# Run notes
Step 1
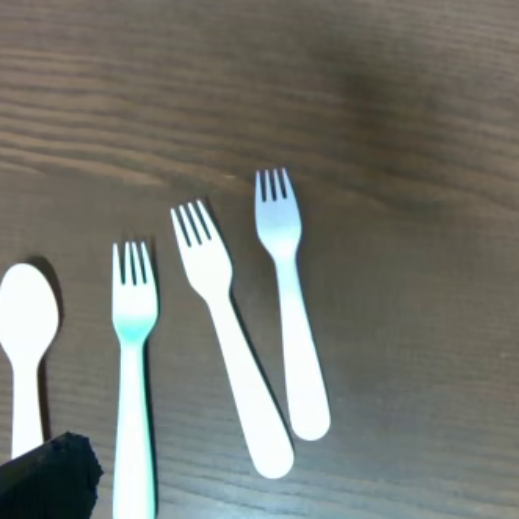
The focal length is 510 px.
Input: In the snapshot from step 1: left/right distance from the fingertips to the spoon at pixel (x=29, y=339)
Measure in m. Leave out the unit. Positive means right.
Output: -0.169
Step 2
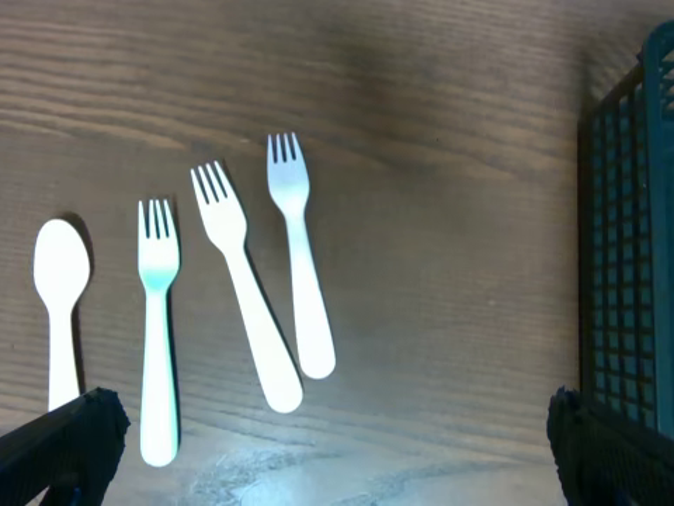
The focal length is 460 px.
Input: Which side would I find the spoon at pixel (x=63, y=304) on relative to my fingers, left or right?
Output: left
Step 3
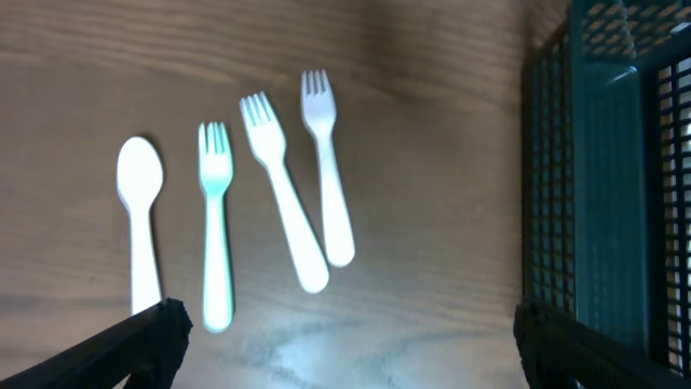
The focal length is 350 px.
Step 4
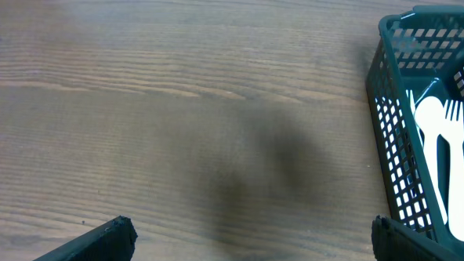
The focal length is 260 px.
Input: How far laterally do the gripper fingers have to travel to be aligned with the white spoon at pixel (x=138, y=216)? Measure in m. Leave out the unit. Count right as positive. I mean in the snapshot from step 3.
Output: -0.166
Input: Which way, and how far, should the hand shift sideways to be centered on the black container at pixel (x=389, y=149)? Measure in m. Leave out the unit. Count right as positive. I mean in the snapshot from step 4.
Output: 0.144
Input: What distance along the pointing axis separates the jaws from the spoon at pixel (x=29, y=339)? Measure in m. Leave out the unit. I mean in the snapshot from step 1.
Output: 0.170
